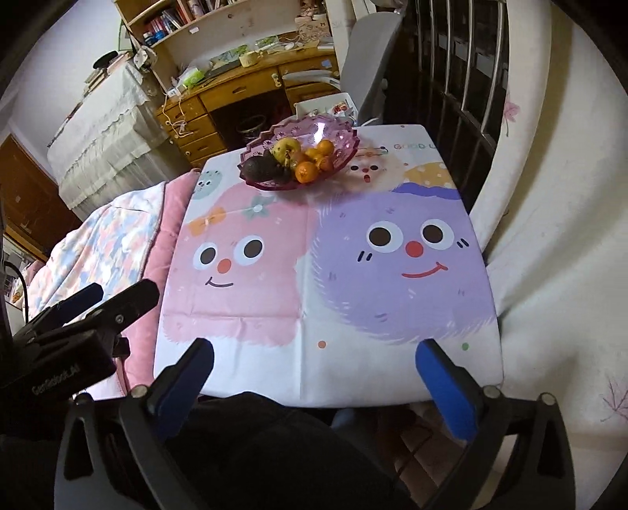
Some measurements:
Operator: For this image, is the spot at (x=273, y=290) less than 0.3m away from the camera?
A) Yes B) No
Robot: B
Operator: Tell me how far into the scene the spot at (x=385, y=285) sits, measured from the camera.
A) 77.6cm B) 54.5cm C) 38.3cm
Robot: C
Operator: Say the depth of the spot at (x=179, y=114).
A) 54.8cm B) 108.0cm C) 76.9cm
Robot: B
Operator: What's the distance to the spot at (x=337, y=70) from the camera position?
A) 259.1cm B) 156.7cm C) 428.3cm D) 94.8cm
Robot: D
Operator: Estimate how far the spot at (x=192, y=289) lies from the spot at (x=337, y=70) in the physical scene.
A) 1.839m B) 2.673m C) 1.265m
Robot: C
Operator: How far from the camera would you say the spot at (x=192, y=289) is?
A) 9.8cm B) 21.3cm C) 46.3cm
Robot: C
